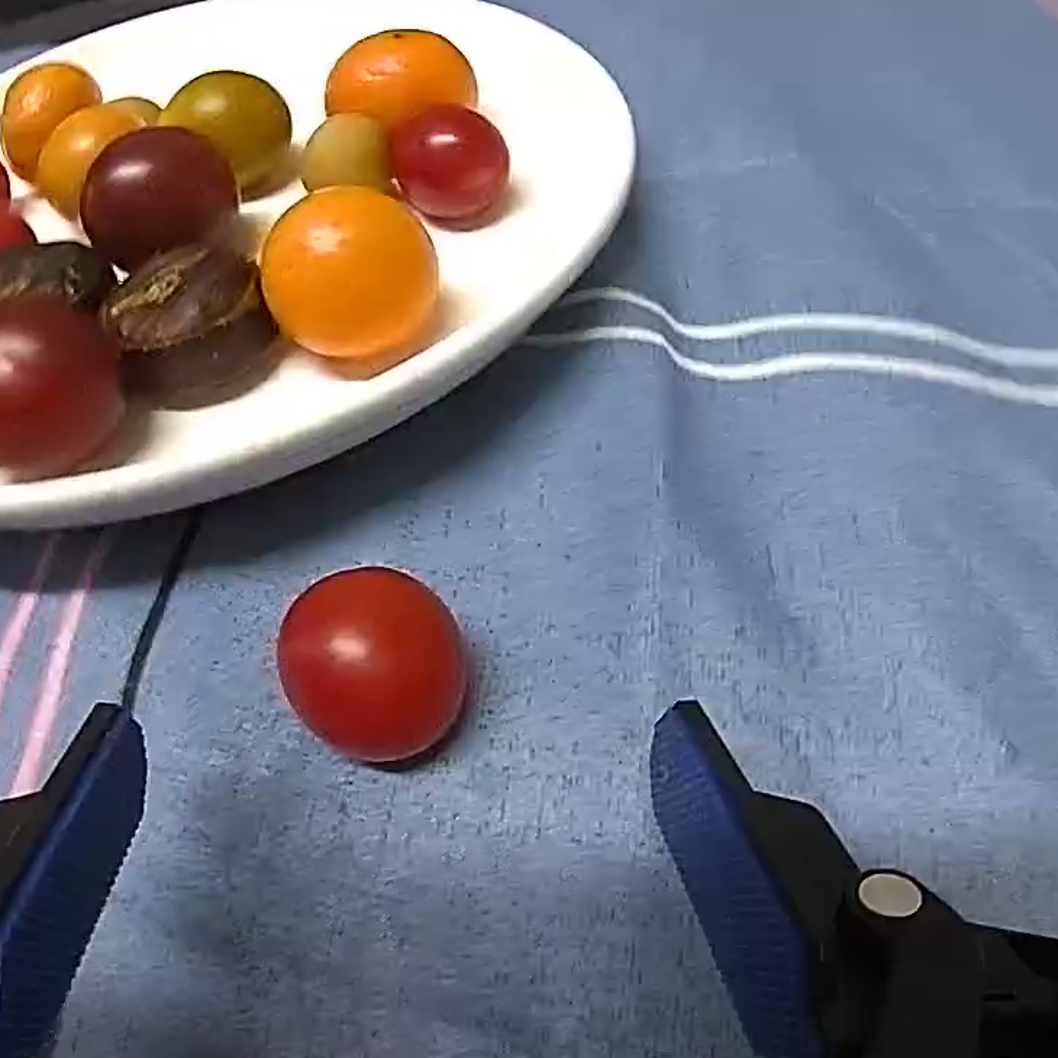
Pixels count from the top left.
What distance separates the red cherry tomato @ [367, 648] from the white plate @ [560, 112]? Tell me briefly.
Around 17.5cm, point to point.

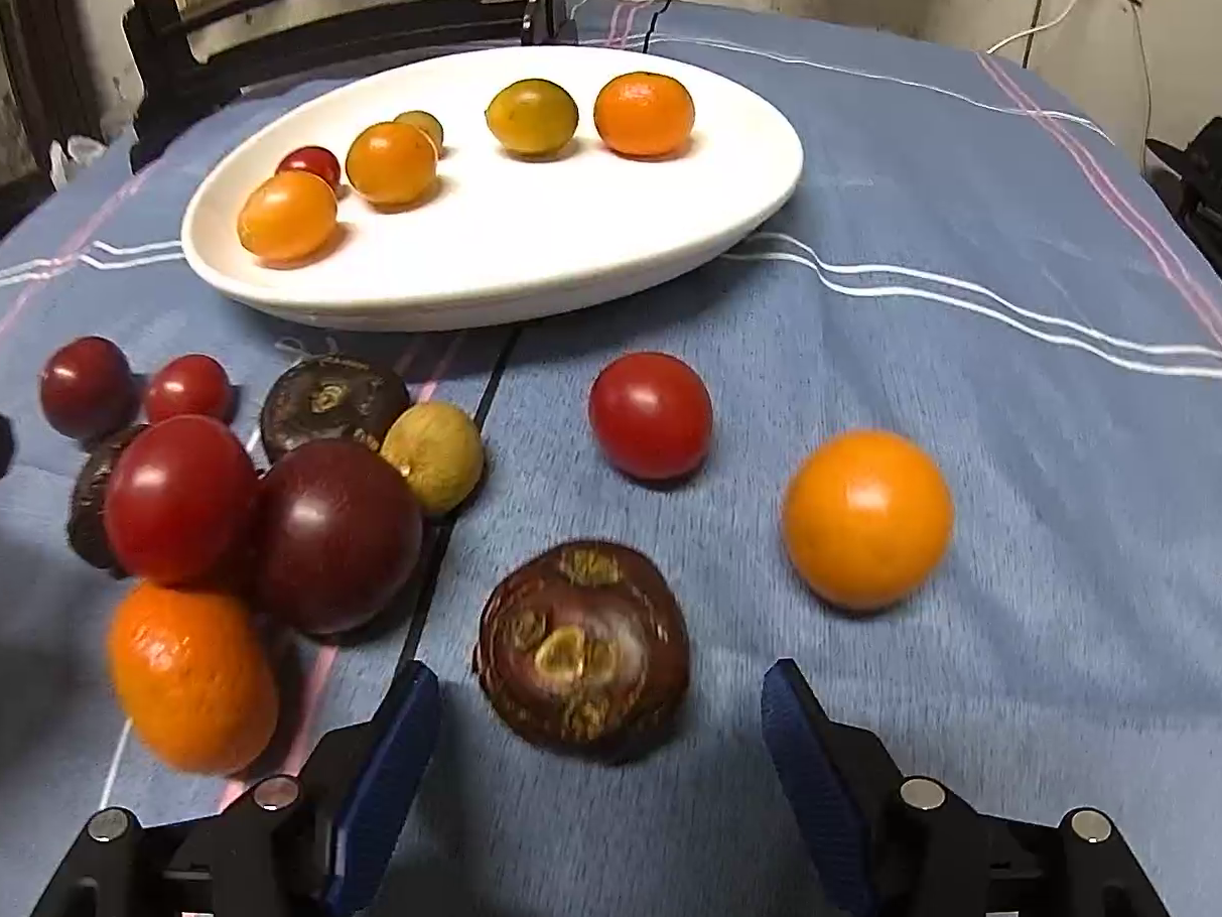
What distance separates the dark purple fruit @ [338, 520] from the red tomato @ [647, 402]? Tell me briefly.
Around 7.2cm, point to point.

